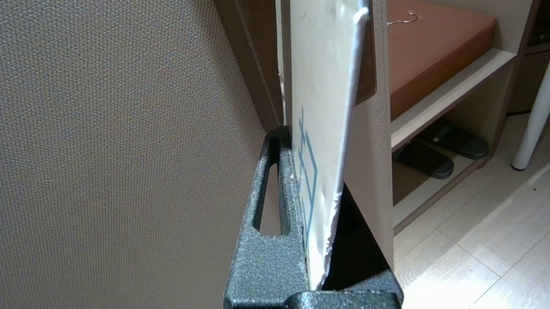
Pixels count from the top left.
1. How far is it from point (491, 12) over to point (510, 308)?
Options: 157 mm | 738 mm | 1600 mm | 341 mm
738 mm
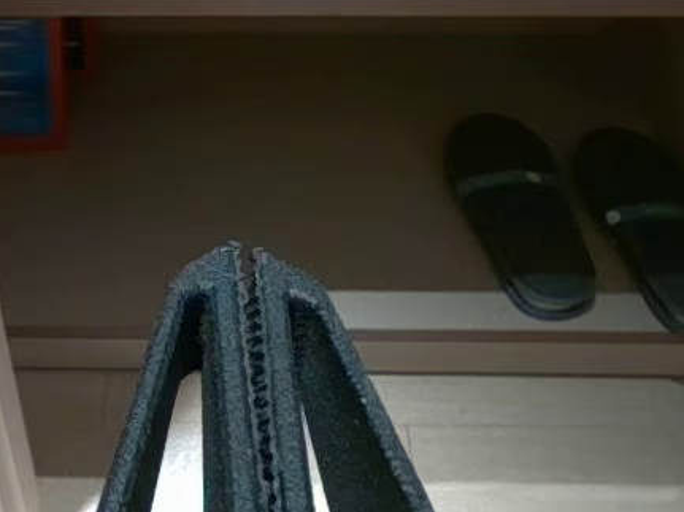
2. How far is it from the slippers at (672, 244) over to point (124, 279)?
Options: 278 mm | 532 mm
532 mm
